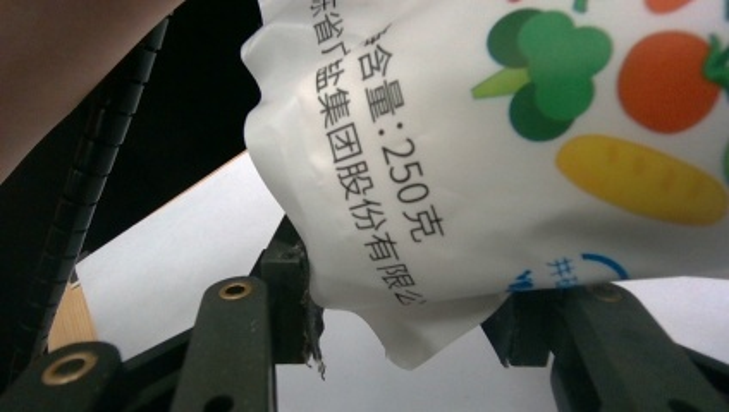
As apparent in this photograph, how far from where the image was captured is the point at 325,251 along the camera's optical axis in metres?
0.071

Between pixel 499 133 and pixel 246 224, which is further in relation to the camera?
pixel 246 224

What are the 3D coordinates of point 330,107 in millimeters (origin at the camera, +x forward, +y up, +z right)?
(64, 17, -6)

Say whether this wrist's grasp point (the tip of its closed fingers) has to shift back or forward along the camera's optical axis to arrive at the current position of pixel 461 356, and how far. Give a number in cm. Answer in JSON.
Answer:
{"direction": "forward", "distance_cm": 4.9}

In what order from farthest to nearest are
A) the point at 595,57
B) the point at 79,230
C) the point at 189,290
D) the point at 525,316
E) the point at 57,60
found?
the point at 189,290 > the point at 79,230 > the point at 57,60 > the point at 525,316 > the point at 595,57

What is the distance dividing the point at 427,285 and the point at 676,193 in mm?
39

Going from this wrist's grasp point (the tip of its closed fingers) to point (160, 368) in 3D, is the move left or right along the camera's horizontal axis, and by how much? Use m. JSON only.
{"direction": "left", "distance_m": 0.044}

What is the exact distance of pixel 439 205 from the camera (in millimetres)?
61

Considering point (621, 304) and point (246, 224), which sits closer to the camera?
point (621, 304)

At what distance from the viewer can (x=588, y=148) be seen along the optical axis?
0.173ft

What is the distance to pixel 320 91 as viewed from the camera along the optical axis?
0.065m

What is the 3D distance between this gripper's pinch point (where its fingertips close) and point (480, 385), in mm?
85

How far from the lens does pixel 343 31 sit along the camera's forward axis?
0.066 meters

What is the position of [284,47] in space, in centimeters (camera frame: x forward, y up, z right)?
(7.0, 3.0, -1.5)

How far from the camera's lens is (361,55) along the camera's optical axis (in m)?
0.062

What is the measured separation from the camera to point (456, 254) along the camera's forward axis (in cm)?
6.3

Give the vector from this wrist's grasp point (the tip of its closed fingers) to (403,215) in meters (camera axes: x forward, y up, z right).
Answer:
(-0.049, 0.005, -0.002)

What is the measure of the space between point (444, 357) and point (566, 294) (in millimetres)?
106

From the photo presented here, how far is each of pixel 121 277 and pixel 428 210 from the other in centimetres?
30.8

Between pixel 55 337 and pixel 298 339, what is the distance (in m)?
0.273

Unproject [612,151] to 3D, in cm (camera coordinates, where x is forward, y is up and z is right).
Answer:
(5.2, 0.8, 3.5)

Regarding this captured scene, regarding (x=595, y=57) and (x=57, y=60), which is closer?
(x=595, y=57)

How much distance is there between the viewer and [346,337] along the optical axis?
0.608ft

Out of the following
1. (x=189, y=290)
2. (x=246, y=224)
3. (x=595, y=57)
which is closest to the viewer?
(x=595, y=57)

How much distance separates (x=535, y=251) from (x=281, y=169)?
0.046 m

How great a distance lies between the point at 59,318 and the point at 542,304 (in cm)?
33.1

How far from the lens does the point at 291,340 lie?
0.259 ft
